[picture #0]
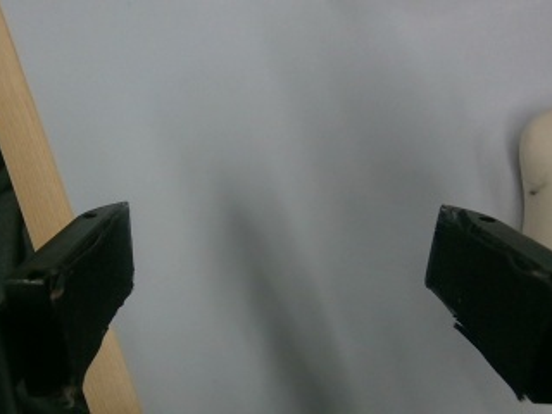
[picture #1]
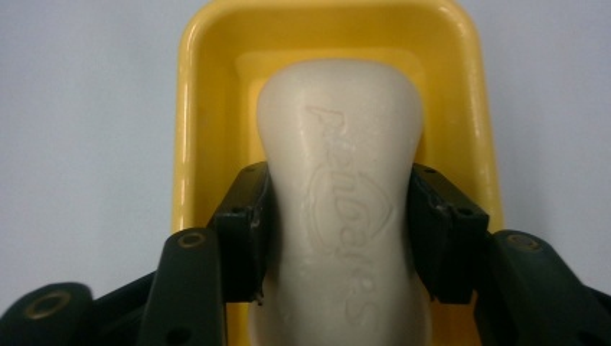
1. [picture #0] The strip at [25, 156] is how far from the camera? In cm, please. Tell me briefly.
Close to 16.8 cm.
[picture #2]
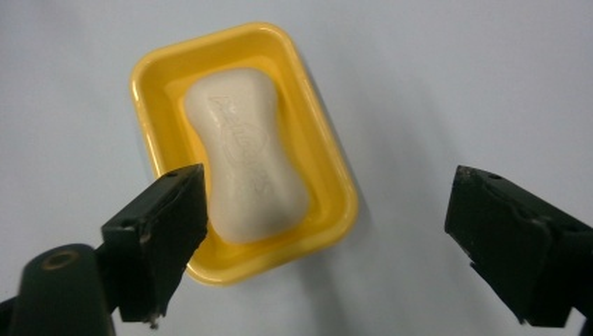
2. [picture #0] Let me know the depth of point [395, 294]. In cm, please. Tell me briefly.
About 16.6 cm from the camera.
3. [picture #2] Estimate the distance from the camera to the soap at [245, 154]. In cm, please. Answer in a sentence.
It's 14.8 cm away.
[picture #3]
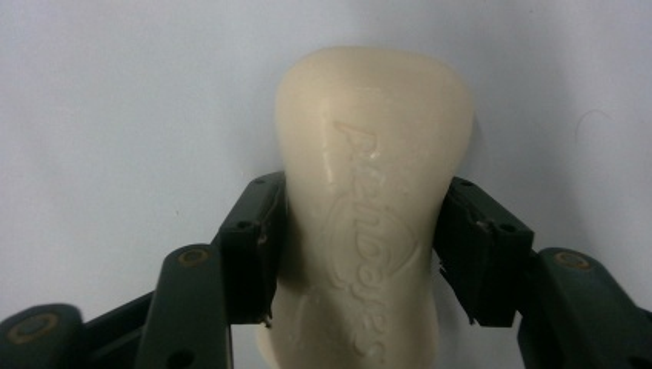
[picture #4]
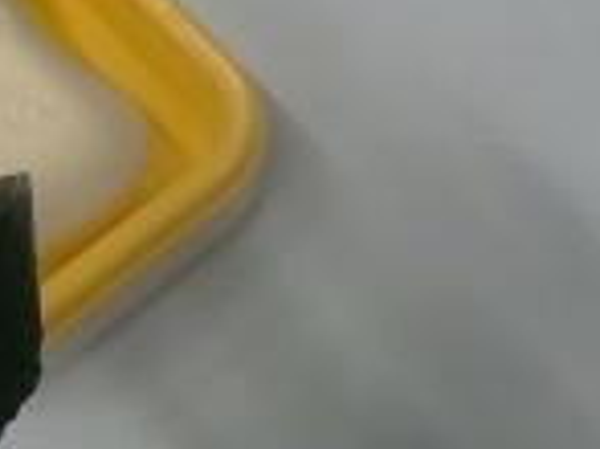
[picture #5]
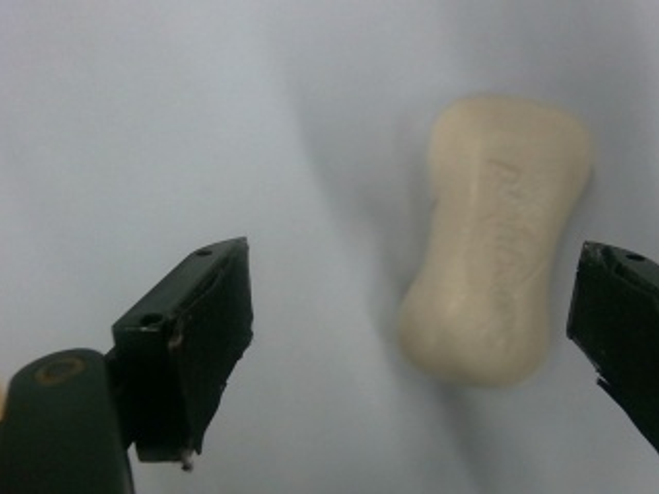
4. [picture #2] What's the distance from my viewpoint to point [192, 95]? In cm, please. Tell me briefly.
Looks like 15.7 cm.
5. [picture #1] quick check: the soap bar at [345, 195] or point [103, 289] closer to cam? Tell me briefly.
The soap bar at [345, 195], it seems.
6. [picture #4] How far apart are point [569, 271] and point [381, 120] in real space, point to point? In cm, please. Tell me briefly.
Just about 6.0 cm.
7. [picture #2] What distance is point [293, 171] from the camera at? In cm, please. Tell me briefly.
Somewhere near 15.4 cm.
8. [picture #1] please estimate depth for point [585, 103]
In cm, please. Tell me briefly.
Maybe 12.8 cm.
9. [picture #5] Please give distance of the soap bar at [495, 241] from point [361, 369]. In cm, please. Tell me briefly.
Just about 7.5 cm.
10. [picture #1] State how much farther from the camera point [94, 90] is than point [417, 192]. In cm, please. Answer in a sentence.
Depth difference is 5.2 cm.
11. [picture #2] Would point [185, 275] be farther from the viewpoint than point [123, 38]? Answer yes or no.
no
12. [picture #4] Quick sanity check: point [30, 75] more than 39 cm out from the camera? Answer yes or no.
no
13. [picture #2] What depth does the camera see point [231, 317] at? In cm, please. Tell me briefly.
Close to 17.0 cm.
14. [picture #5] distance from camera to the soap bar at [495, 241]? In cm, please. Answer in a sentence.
It's 12.7 cm away.
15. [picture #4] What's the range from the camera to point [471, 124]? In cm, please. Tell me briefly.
Estimated at 23.2 cm.
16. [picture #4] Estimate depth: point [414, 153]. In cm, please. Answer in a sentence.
Its depth is about 22.8 cm.
